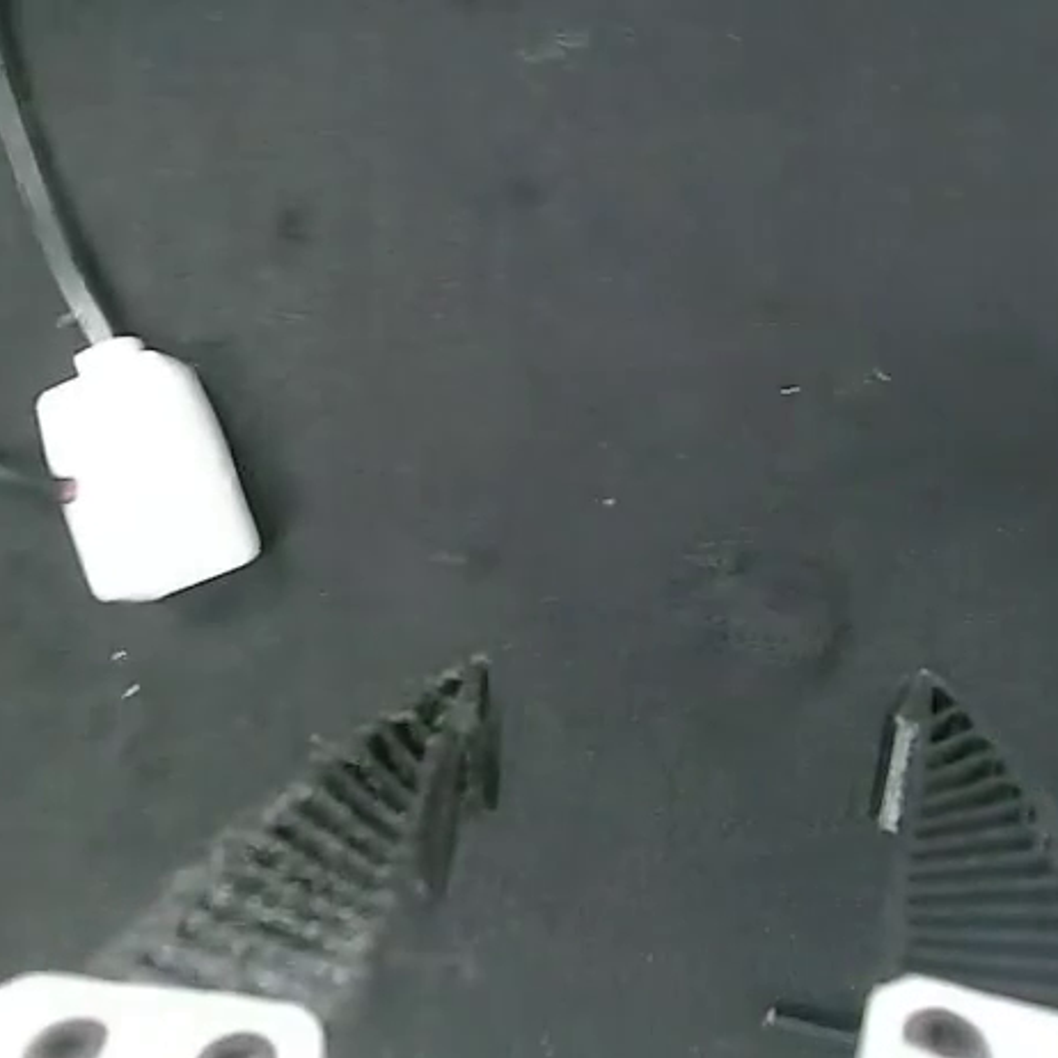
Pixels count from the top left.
- real length of the white plug at (x=156, y=514) (meters): 0.055
